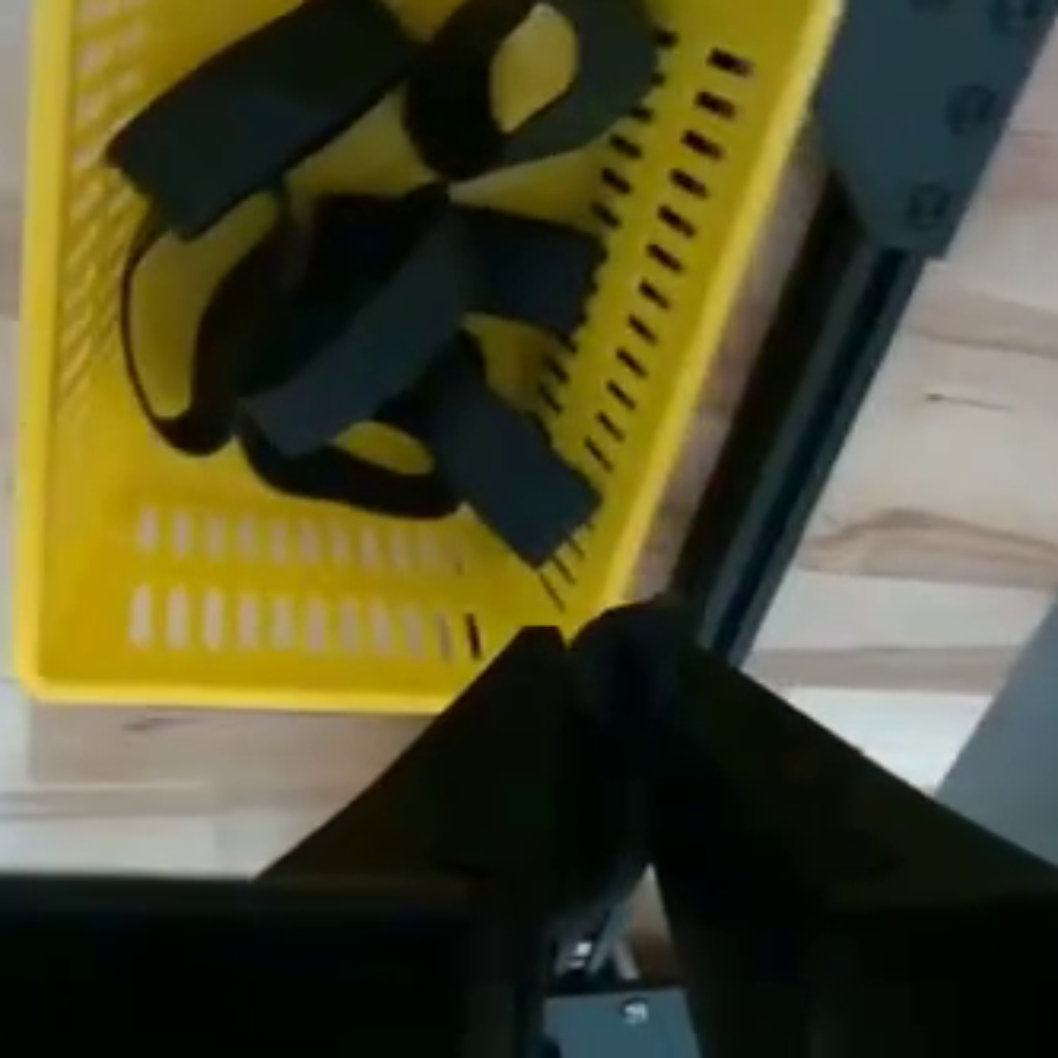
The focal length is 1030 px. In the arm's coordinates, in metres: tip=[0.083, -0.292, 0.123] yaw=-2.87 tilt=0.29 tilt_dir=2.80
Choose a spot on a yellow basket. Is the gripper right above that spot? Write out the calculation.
Yellow basket: at (230, 595)
Where the gripper would land: (429, 318)
Offset right in the picture ≈ -0.045 m
Offset up in the picture ≈ -0.059 m
Picture right, in the arm's axes = (cos(yaw), sin(yaw)) = (cos(-2.87), sin(-2.87)) = (-0.963, -0.268)
Picture up, in the arm's axes = (-sin(yaw), cos(yaw)) = (0.268, -0.963)
Move = offset right × picture right + offset up × picture up = -0.045 × (-0.963, -0.268) + (-0.059) × (0.268, -0.963) = (0.028, 0.069) m
Target = tip + move = (0.083, -0.292) + (0.028, 0.069) = (0.111, -0.223) m
Length of the move = √(0.028² + 0.069²) = 0.074 m
Lined up (within 0.02 m)? 0.074 ≥ 0.02, so no
